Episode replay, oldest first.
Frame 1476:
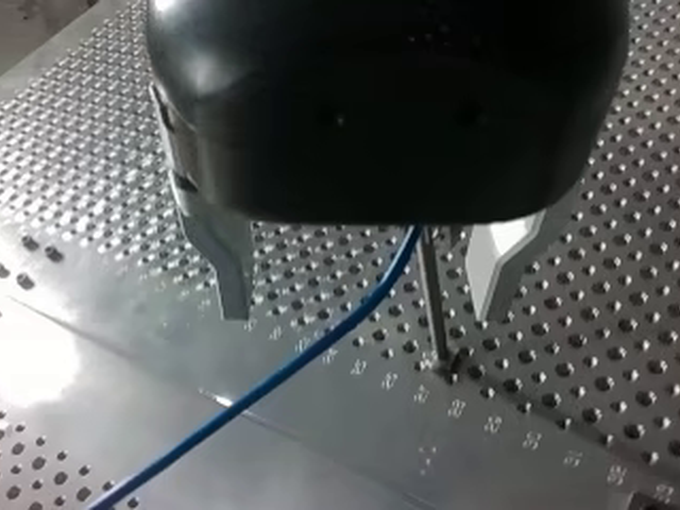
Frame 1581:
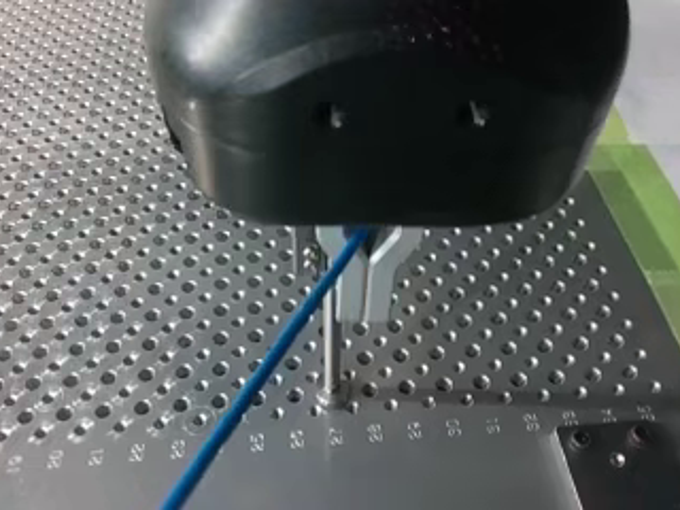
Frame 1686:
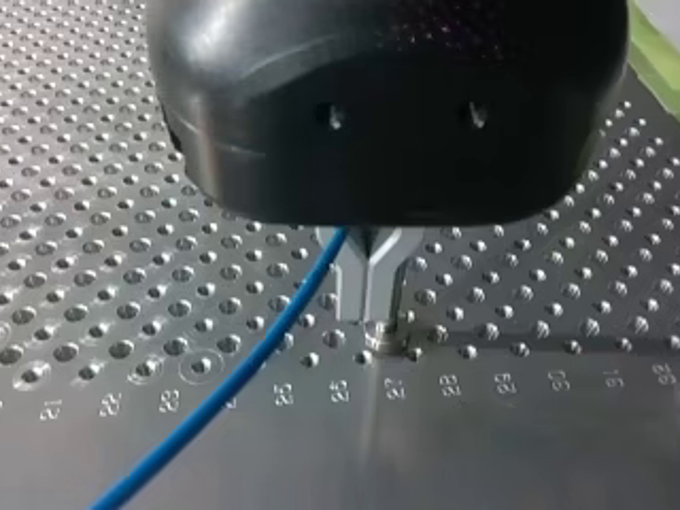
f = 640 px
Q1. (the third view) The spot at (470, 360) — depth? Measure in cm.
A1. 24.3 centimetres

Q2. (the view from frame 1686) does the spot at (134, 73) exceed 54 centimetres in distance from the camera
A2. no

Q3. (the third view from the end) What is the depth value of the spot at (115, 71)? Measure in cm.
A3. 66.4 centimetres

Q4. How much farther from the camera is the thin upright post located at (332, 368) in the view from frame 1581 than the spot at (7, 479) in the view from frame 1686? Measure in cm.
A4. 12.0 centimetres

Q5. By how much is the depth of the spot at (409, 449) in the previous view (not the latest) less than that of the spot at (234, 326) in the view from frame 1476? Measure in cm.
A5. 8.7 centimetres

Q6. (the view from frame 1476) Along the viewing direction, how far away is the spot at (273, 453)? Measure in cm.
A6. 34.4 centimetres

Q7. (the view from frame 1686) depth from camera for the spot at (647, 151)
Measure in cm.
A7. 35.9 centimetres

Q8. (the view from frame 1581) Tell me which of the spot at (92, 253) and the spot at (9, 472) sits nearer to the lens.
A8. the spot at (9, 472)

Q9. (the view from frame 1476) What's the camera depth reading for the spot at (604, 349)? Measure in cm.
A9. 34.9 centimetres

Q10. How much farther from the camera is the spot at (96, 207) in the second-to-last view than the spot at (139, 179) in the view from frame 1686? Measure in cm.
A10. 11.2 centimetres

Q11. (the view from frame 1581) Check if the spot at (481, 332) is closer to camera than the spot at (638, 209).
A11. yes

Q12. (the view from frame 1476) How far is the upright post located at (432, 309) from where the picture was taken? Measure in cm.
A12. 32.5 centimetres

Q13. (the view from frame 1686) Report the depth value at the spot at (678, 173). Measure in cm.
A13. 34.2 centimetres

